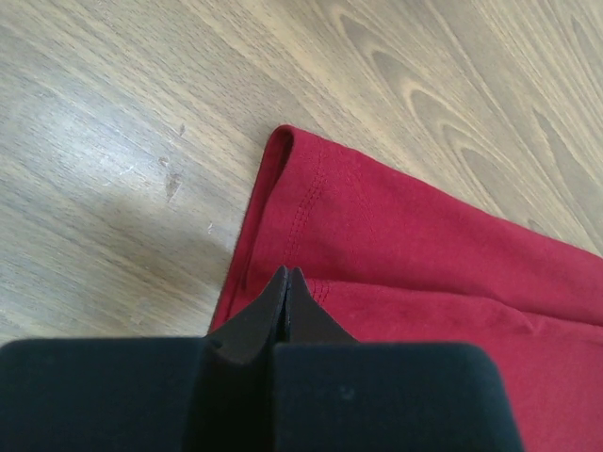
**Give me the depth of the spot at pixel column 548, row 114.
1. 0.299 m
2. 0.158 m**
1

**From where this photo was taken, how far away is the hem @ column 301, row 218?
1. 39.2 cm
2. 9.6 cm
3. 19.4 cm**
3

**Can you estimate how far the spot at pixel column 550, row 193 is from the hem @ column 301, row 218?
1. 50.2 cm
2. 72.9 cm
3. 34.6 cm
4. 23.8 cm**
4

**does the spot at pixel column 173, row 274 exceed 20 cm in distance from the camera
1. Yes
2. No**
2

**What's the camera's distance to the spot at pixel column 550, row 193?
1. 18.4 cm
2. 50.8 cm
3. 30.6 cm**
3

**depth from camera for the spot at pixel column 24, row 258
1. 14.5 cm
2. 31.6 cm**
1

